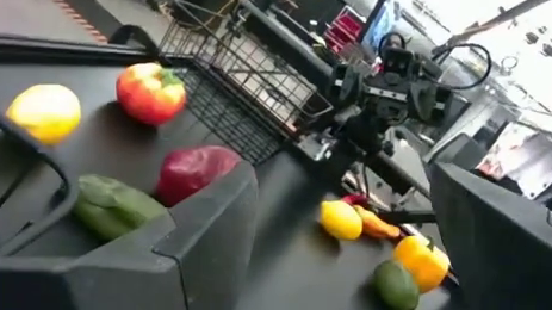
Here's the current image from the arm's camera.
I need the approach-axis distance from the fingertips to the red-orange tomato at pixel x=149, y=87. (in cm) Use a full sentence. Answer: Measured along the approach axis, the fingertips are short of the red-orange tomato at pixel x=149, y=87 by 33.9 cm.
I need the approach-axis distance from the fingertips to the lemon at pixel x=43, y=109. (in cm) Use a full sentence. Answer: Measured along the approach axis, the fingertips are short of the lemon at pixel x=43, y=109 by 19.7 cm.
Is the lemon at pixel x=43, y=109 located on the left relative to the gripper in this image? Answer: Yes
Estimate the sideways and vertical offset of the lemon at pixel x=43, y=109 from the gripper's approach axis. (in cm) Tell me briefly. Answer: Move the gripper 23.0 cm left and 5.0 cm down.
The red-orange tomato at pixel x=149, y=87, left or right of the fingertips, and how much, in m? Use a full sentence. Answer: Taken left-right from the claw, the red-orange tomato at pixel x=149, y=87 is located 0.202 m left.
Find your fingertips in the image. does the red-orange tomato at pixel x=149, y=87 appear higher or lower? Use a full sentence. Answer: In the image, the red-orange tomato at pixel x=149, y=87 appears higher than the fingertips.
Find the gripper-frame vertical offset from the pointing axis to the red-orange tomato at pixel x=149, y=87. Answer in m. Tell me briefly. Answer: Shift 0.074 m down.
